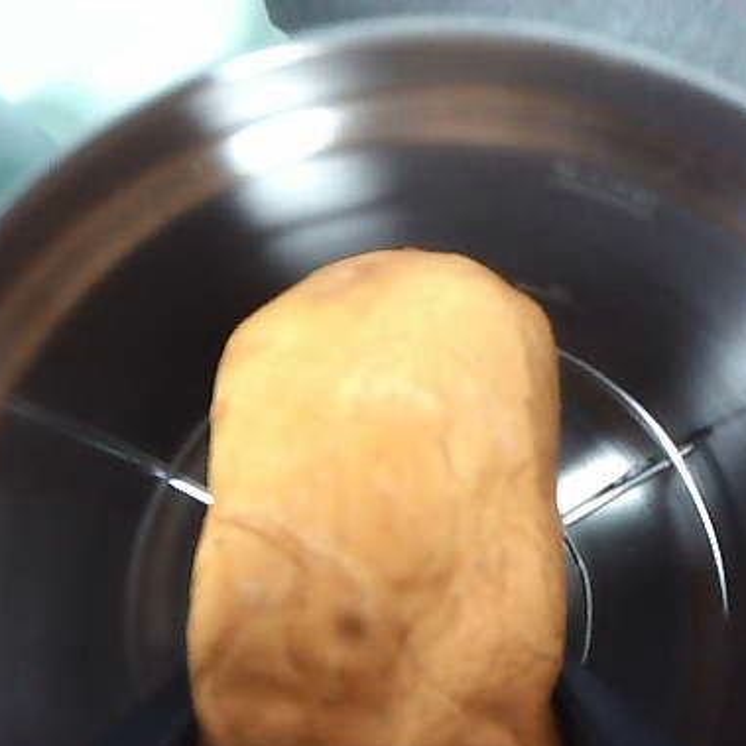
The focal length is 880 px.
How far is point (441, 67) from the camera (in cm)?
12.0
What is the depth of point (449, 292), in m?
0.106
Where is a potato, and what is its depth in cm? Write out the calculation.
Position in the image: (380, 589)
Opposite edges: (192, 591), (564, 599)
Apparent span = sqrt((564 - 192)**2 + (599 - 591)**2) = 372 px
Actual span ~ 4.2 cm
Depth = focal length * actual span / apparent span = 880 * 4.2 / 372 = 9.9 cm
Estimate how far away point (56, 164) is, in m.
0.114
